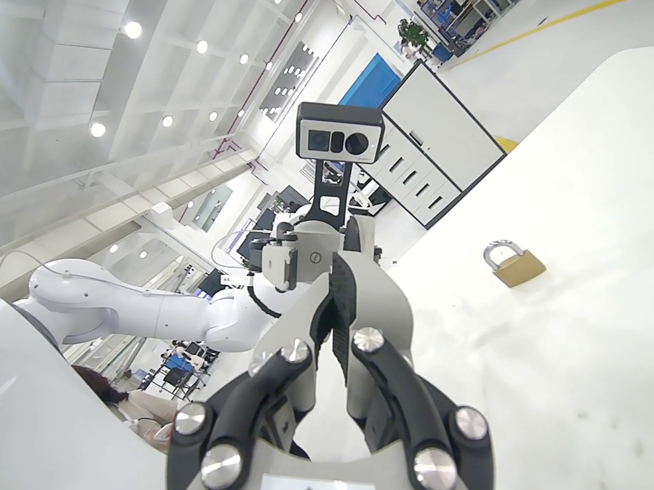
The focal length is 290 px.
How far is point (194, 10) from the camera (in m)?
3.424
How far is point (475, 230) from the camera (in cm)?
48.4
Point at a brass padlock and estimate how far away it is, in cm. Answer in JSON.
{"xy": [523, 266], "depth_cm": 31.8}
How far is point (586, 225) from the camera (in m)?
0.303
